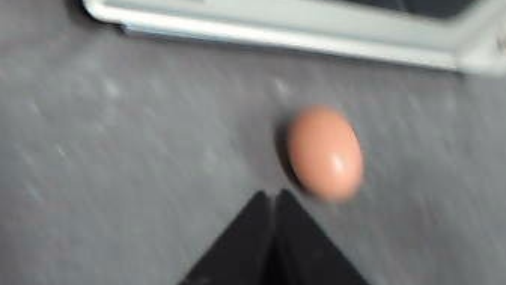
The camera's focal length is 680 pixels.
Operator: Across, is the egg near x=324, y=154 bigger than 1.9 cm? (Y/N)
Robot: Y
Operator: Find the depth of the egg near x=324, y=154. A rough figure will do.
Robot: 16 in
